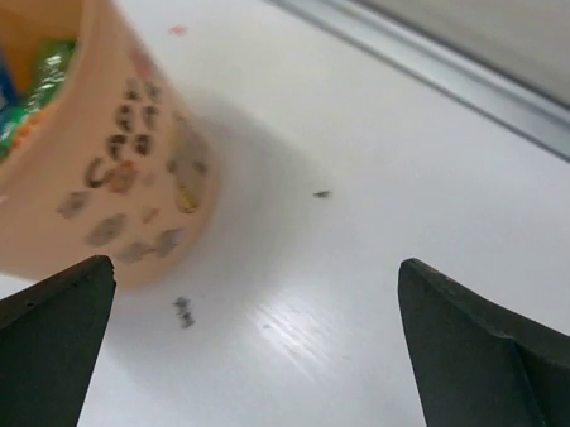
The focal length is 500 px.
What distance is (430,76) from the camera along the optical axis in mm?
471

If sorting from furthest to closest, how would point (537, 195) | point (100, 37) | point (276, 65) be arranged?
point (276, 65) → point (537, 195) → point (100, 37)

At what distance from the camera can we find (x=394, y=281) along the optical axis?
1.379ft

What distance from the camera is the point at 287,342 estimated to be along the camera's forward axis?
0.424m

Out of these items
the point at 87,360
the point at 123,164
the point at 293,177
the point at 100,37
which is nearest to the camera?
the point at 87,360

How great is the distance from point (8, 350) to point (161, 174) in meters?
0.273

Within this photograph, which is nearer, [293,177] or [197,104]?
[293,177]

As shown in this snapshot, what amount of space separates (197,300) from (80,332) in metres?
0.334

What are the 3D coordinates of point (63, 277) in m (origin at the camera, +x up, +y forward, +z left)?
(-0.016, 0.123, 0.056)

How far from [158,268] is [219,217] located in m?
0.075

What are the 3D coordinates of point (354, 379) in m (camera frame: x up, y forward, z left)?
(-0.134, 0.403, -0.056)

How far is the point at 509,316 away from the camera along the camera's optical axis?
0.100 meters

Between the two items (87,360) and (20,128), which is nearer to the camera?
(87,360)

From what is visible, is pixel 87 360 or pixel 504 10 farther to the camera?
pixel 504 10

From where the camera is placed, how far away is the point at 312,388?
0.408m

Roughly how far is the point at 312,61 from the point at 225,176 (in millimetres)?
149

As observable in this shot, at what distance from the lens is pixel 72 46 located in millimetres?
400

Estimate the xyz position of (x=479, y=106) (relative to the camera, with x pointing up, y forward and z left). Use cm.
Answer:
(9.7, 45.0, -17.6)

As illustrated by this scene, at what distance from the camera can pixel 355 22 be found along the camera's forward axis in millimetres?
509

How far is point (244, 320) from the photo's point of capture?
0.439 metres

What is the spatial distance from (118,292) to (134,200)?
0.168m

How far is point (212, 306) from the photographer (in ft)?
1.473

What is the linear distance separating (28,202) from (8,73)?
0.633 ft
